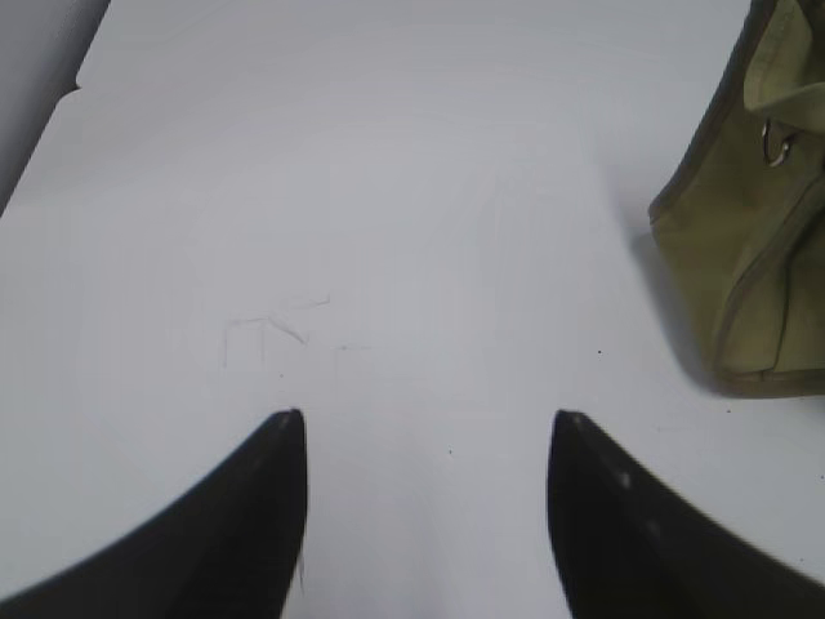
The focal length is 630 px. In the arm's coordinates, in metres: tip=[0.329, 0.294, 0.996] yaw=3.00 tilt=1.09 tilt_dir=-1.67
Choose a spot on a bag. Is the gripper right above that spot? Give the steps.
Bag: pixel (754, 245)
Where the gripper would land: below the image
Gap right in the image ≈ 0.128 m
Gap up in the image ≈ 0.133 m
Image right, in the arm's axes = (cos(yaw), sin(yaw)) = (cos(3.00), sin(3.00)) = (-0.990, 0.141)
Image up, in the arm's axes = (-sin(yaw), cos(yaw)) = (-0.141, -0.990)
Move = gap right × image right + gap up × image up = 0.128 × (-0.990, 0.141) + 0.133 × (-0.141, -0.990) = (-0.145, -0.114) m
New position = tip + move = (0.329, 0.294) + (-0.145, -0.114) = (0.184, 0.180) m
Distance to move = √((-0.145)² + (-0.114)²) = 0.184 m
Lined up (within 0.02 m)? 0.184 ≥ 0.02, so no
